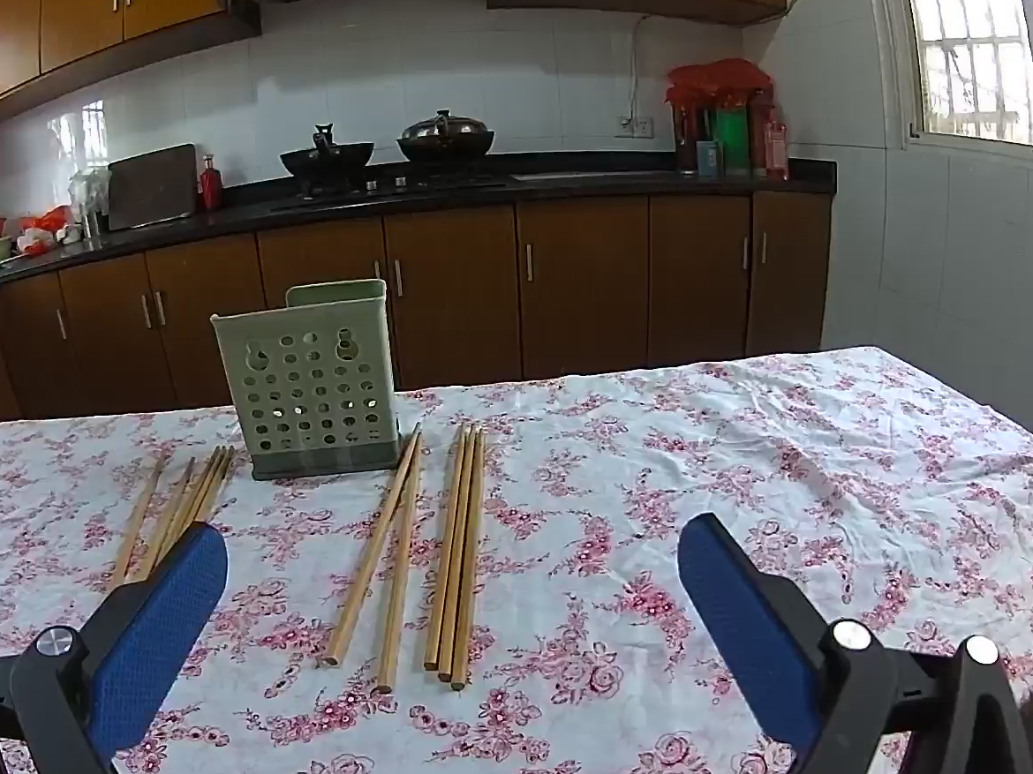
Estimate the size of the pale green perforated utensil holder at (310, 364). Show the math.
Real span ≈ 15.2 cm
Edges: (296, 286), (314, 475)
Span in the image = √((314 − 296)² + (475 − 286)²) = 190 px
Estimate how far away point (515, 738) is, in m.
0.199
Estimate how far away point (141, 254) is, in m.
1.421
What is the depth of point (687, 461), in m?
0.400
